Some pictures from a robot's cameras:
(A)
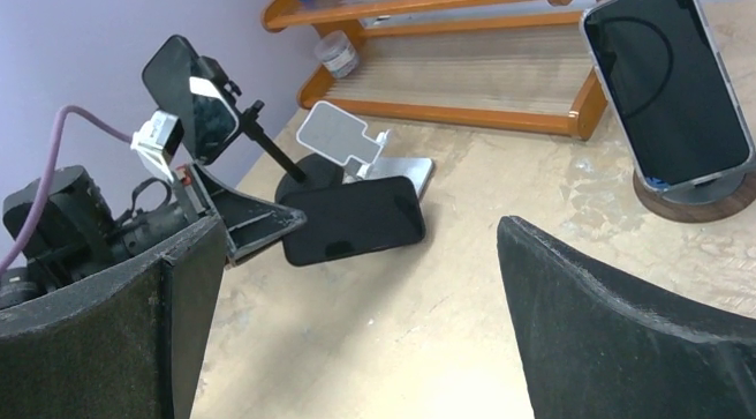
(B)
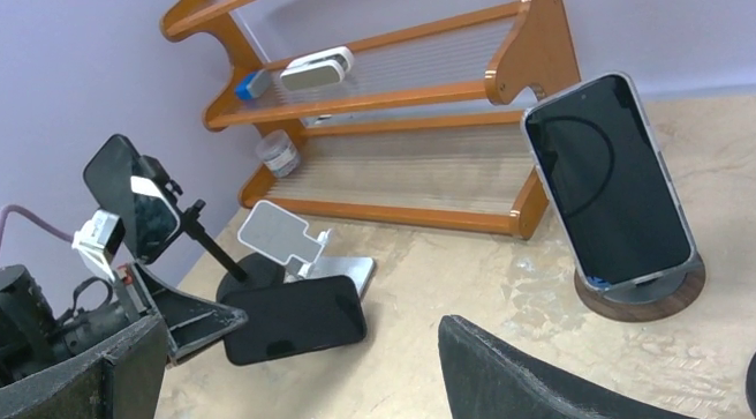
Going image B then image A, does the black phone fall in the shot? No.
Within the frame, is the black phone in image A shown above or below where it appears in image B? Above.
